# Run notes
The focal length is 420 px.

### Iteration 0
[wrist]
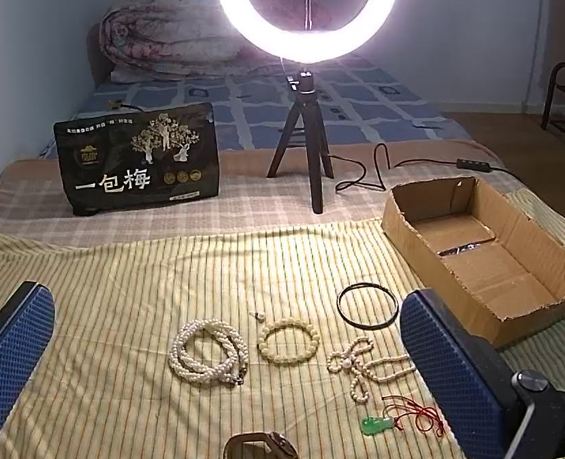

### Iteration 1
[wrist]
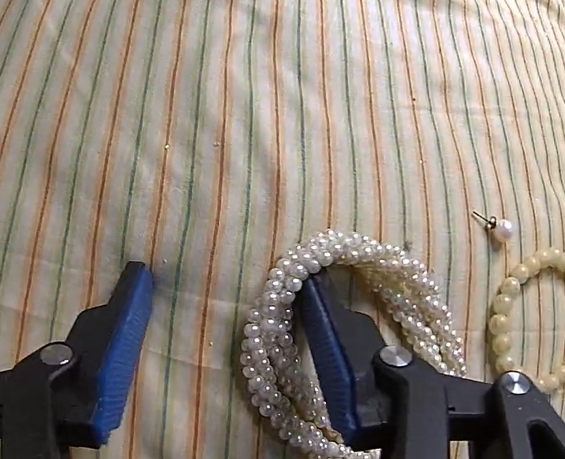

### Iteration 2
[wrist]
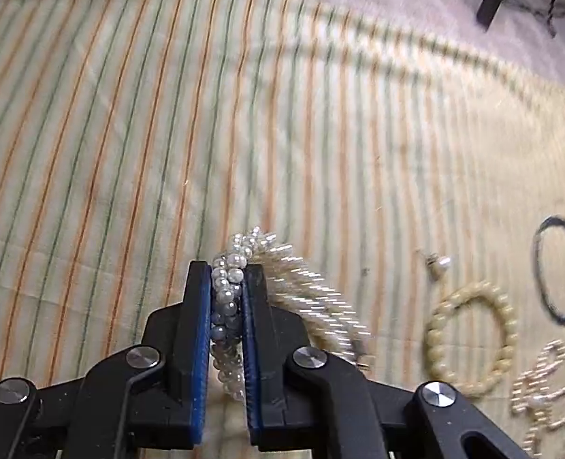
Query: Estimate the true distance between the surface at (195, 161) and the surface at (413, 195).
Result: Estimated: 0.110 meters.
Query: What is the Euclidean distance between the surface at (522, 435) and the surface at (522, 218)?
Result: Straight line: 0.130 meters.
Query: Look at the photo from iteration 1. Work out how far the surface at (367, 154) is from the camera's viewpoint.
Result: Maybe 0.142 meters.
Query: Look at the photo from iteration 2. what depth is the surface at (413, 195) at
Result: Roughly 0.206 meters.
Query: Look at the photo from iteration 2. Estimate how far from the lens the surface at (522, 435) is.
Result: It's roughly 0.190 meters from the lens.
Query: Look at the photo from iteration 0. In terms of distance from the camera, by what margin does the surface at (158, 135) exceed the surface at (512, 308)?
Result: My estimate is 0.133 meters.
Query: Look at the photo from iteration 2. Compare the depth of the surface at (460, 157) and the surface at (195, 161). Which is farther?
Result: The surface at (460, 157) is the more distant one.
